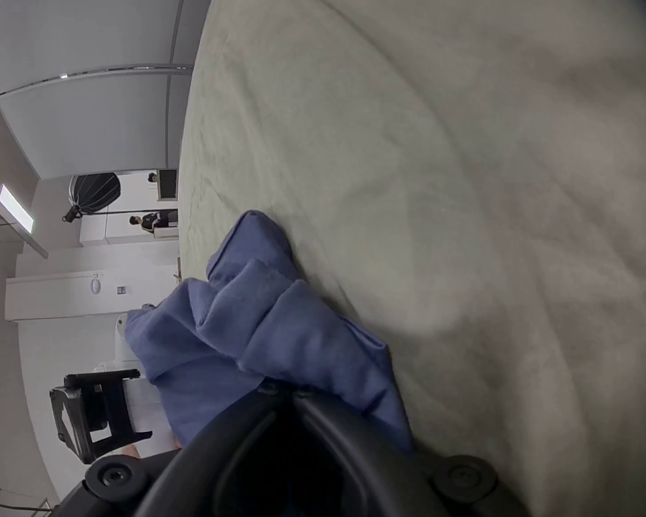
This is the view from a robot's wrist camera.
Q: Which object, the spot at column 77, row 325 or the spot at column 156, row 89, has more distance to the camera?
A: The spot at column 77, row 325
Q: Give me the range from the camera to the spot at column 149, row 157. (Unit: centimetres)
A: 156 cm
Q: Quick one: depth of the spot at column 138, row 205? (Unit: centimetres)
A: 506 cm
Q: How much distance separates the camera from the spot at column 72, row 261? (Unit: centimetres)
A: 412 cm
Q: what is distance of the spot at column 190, row 75 to the camera
(Unit: centimetres)
A: 107 cm
Q: Along the viewing direction, how far away is the spot at column 121, row 245? (Unit: centimetres)
A: 487 cm
